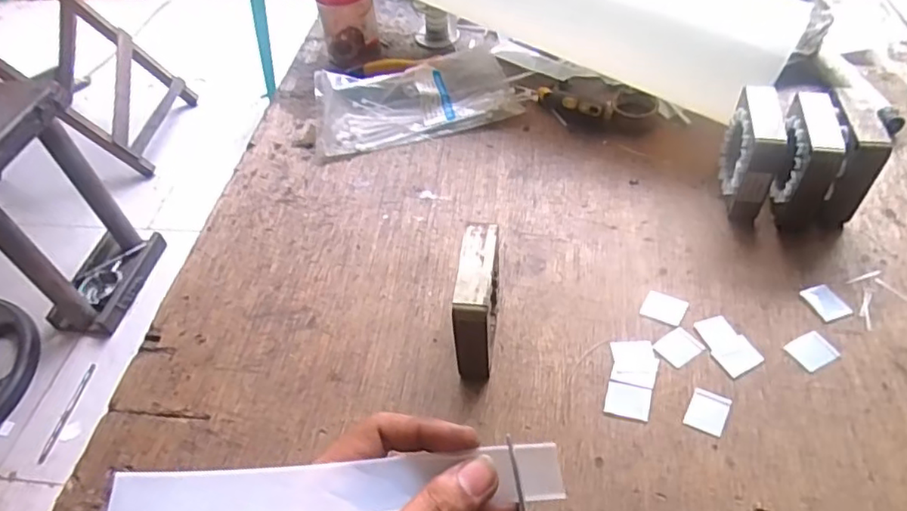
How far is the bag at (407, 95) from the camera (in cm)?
56.0
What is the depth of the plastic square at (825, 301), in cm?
40.3
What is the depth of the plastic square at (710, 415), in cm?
35.9
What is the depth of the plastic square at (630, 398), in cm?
36.9
